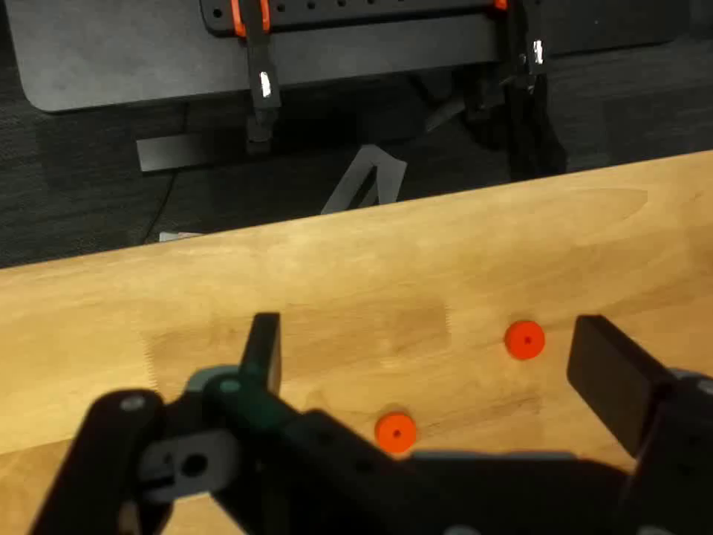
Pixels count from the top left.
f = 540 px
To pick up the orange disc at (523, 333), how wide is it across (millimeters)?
Approx. 38 millimeters

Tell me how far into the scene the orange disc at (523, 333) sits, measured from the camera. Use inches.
Approx. 20.0 inches

